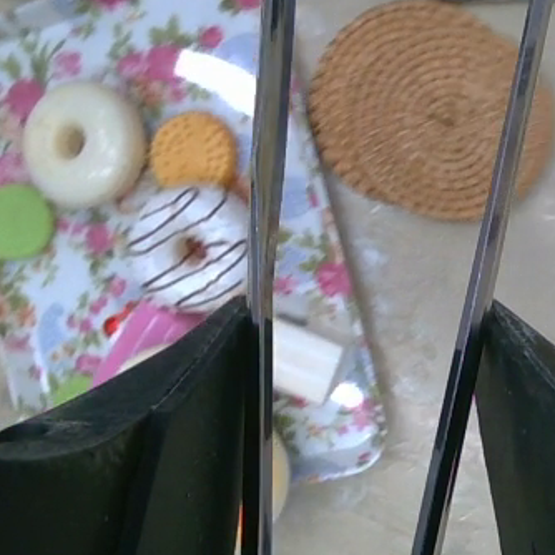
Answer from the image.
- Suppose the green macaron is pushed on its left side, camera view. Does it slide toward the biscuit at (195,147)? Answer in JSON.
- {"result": "yes"}
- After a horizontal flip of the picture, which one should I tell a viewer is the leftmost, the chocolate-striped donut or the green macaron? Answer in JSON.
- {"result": "the chocolate-striped donut"}
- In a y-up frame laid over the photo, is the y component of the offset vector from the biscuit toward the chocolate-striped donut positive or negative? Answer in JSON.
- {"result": "negative"}
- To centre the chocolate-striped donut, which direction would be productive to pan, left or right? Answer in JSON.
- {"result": "left"}
